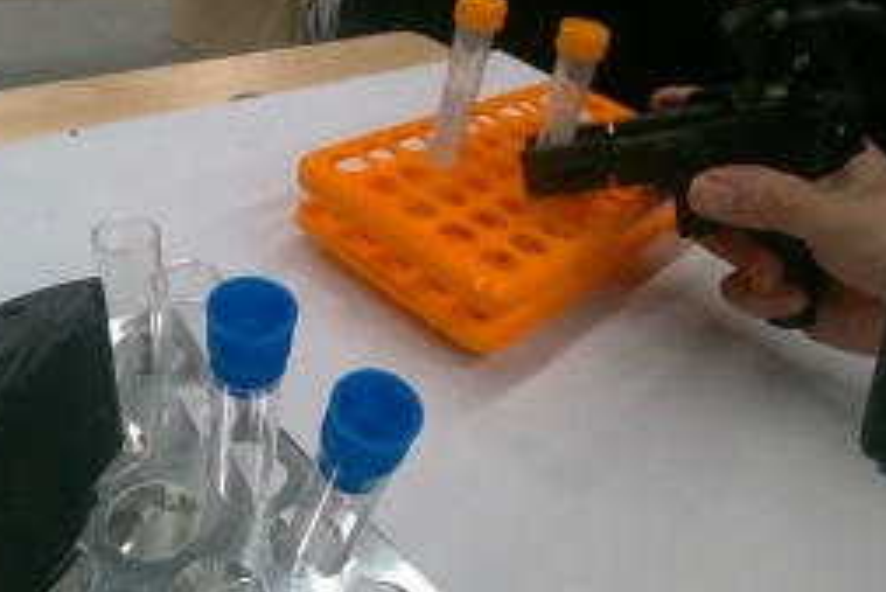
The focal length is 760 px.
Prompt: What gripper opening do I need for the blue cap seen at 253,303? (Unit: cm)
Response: About 1.4 cm across.

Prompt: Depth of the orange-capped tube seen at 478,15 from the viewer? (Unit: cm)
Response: I'd estimate 32.3 cm.

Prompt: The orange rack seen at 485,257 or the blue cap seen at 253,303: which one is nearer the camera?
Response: It looks like the blue cap is nearer.

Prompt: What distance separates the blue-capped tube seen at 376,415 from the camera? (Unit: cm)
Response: Depth: 13.3 cm.

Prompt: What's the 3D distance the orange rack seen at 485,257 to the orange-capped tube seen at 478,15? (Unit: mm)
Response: Straight line: 103 mm.

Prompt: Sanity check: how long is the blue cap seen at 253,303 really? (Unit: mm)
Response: Looks like 20 mm.

